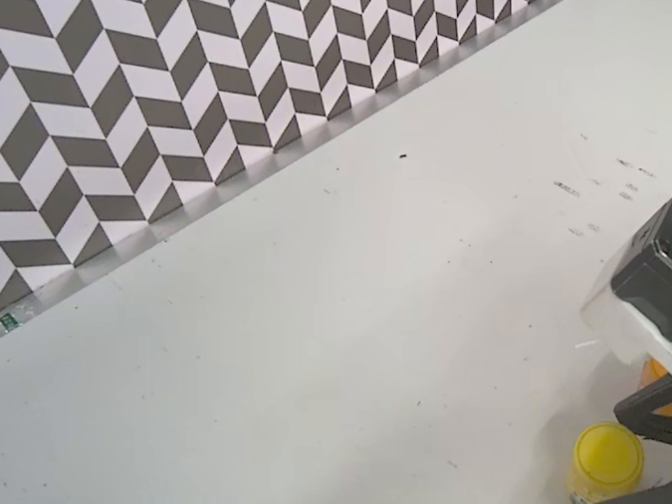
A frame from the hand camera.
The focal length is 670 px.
Of the spot at pixel (325, 359) and the yellow paint jar at (601, 488), which sits deeper in the scene? Tell me briefly.
The spot at pixel (325, 359) is the more distant one.
How much farther into the scene does the spot at pixel (30, 408) lie than the spot at pixel (333, 441)? A rough figure will do. Tell me briefly.
Close to 2 inches.
What is the range offset of the spot at pixel (262, 135) behind the spot at pixel (569, 270)? A rough figure will do. Tell me briefly.
My estimate is 4 inches.
From where this photo was taken, how far away is the spot at pixel (262, 99)? A rough figure will do. Tell me briefly.
Somewhere near 20 inches.
